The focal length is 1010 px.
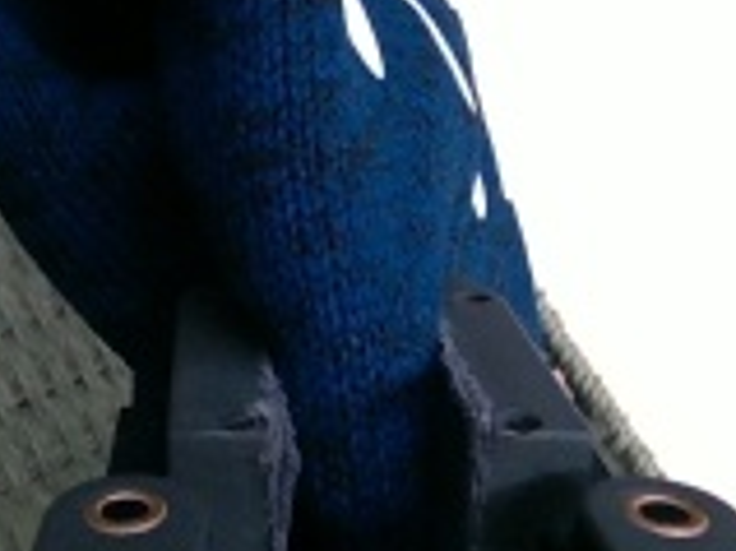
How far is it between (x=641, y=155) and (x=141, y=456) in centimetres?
44.9

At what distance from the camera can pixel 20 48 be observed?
0.351ft

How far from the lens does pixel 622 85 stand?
52.2 centimetres

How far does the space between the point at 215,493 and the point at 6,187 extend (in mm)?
53

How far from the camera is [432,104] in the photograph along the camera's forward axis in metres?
0.123

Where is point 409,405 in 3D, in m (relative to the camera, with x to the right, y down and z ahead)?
(0.003, 0.012, 0.092)

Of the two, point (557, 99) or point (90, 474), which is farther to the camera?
point (557, 99)

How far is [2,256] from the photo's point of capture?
33.2 centimetres

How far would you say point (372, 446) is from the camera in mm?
90

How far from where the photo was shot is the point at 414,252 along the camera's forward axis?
97mm

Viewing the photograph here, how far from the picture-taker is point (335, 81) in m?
0.091

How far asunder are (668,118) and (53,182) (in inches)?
18.12

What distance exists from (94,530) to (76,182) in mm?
52

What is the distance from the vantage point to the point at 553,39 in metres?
0.517

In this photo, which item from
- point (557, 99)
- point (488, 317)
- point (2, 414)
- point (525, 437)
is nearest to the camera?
point (525, 437)

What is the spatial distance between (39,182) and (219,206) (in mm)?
29

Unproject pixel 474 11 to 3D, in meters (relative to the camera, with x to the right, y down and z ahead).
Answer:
(0.050, -0.128, 0.500)

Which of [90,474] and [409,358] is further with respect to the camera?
[90,474]

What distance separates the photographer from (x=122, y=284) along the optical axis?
114 mm

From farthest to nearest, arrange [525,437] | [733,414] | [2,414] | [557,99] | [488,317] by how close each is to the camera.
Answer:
[557,99] > [733,414] > [2,414] > [488,317] > [525,437]

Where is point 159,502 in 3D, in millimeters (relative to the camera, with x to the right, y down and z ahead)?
(-15, 16, 70)
